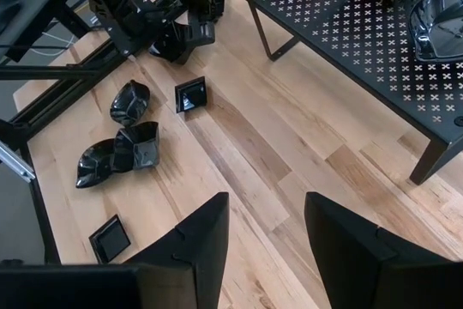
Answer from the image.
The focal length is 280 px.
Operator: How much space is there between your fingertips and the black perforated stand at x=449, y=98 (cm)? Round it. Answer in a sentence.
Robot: The distance separating the black perforated stand at x=449, y=98 from the fingertips is 23 cm.
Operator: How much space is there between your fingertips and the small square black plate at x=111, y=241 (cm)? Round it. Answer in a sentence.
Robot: The distance separating the small square black plate at x=111, y=241 from the fingertips is 43 cm.
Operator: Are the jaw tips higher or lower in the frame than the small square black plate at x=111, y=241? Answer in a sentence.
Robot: The jaw tips are higher in the frame.
